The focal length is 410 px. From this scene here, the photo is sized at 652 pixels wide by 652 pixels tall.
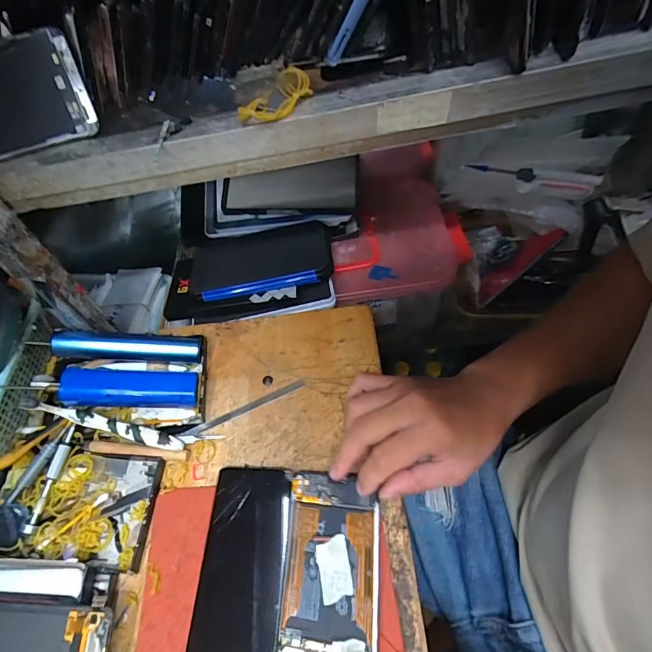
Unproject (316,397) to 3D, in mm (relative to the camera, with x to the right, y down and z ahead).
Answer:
(-13, 70, 411)

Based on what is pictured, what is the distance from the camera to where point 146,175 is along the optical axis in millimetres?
309

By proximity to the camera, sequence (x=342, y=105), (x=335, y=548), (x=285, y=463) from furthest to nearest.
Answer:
1. (x=285, y=463)
2. (x=335, y=548)
3. (x=342, y=105)

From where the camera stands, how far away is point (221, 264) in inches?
21.14

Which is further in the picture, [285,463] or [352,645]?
[285,463]

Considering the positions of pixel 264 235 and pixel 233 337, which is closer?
pixel 233 337

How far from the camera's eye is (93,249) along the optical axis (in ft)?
2.256

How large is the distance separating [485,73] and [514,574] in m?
0.435

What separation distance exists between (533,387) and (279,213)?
0.333 meters

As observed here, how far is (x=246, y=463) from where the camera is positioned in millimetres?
382

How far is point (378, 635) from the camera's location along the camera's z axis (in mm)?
297

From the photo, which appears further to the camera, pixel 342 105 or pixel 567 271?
pixel 567 271

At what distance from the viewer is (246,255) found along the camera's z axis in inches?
21.01

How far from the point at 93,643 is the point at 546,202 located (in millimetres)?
646

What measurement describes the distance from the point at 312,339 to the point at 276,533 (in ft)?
1.288

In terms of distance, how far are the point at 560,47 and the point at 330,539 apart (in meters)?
0.373

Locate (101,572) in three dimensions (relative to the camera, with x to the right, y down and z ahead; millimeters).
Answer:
(-192, 209, 332)

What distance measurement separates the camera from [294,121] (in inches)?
11.26

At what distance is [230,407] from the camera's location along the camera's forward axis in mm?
415

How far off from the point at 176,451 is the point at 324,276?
245 mm

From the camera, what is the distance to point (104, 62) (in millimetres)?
294

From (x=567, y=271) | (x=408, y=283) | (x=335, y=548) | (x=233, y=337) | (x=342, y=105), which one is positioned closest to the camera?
(x=342, y=105)

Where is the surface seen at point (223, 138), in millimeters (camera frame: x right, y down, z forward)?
(-76, -135, 291)
